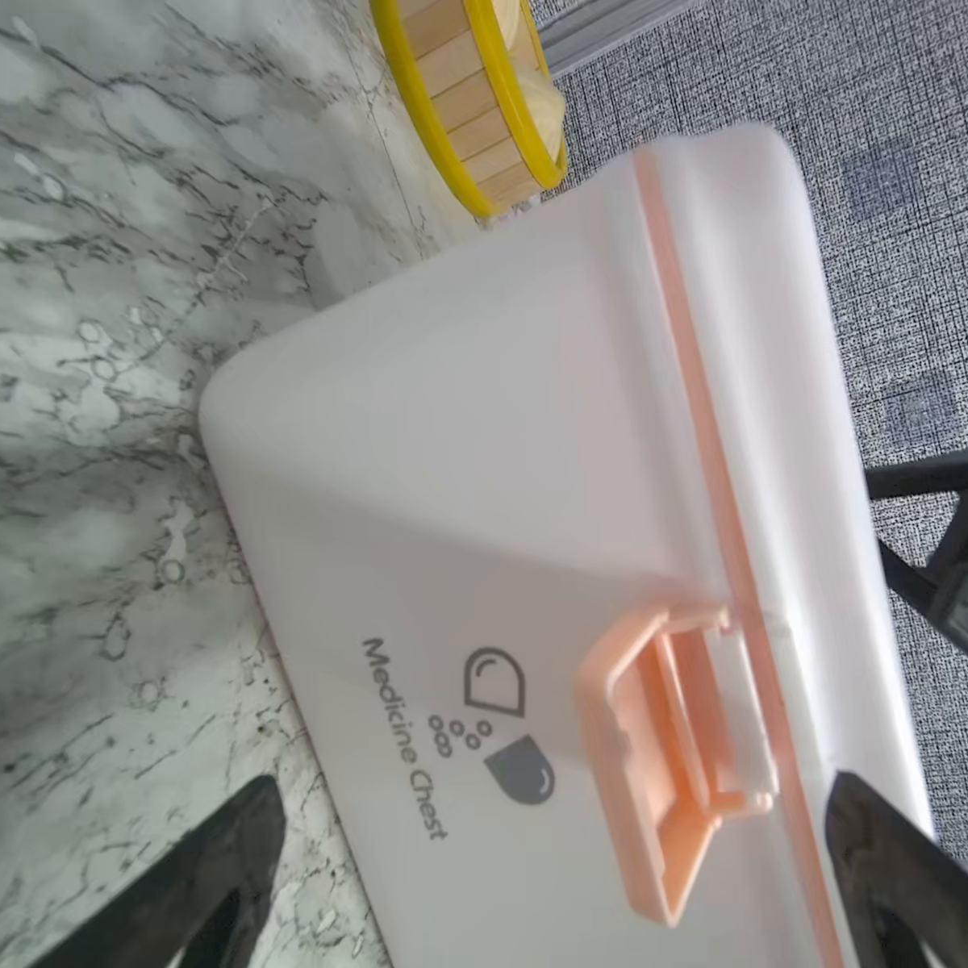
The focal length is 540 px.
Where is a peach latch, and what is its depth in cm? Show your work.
Pixel: (679, 757)
Edges: (644, 608), (703, 855)
Size in the image = √((703 − 644)² + (855 − 608)²) = 254 px
Physical size ≈ 4.7 cm
Distance from the camera = focal length × physical size ÷ size in the image = 540 × 4.7 ÷ 254 = 10.0 cm
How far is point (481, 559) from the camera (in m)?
0.121
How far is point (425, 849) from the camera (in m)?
0.144
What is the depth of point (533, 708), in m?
0.124
